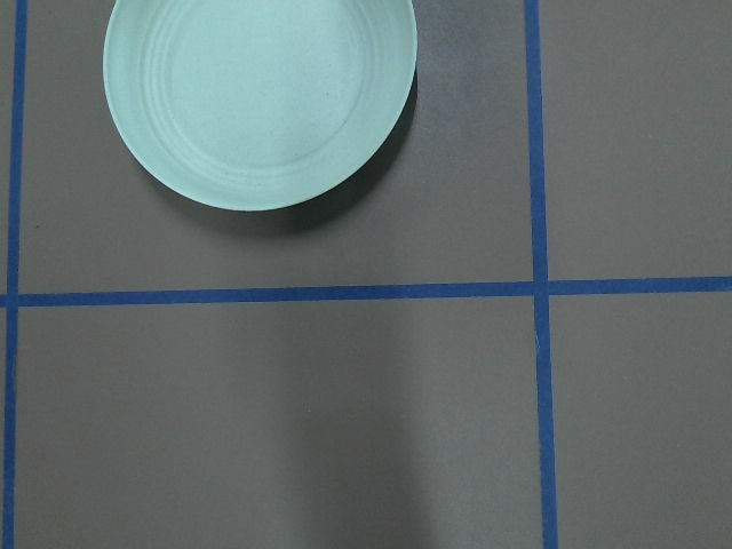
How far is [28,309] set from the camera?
1.368ft

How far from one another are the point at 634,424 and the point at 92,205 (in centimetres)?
43.5

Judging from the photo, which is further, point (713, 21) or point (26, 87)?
point (26, 87)

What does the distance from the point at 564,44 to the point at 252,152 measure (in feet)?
0.79

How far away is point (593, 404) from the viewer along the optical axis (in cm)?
36.9

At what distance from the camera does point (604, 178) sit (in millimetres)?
374

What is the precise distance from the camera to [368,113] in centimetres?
38.1

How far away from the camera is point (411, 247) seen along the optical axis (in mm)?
387

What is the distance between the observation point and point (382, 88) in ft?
1.24

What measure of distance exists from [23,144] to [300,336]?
275 mm

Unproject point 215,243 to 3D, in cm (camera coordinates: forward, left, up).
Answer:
(40.3, 11.5, 2.3)

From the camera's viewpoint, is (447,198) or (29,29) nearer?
(447,198)

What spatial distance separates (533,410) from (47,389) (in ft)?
1.21

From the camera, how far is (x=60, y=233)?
1.368 ft

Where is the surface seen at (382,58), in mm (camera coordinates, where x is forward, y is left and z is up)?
(382, -12, 155)

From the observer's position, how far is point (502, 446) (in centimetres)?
37.4

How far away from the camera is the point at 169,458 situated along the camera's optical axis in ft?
1.31

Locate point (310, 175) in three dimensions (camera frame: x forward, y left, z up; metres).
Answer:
(0.381, 0.040, 0.070)

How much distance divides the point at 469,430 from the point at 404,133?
22.1cm

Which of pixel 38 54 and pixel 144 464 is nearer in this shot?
pixel 144 464

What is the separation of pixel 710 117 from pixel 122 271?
0.45 meters
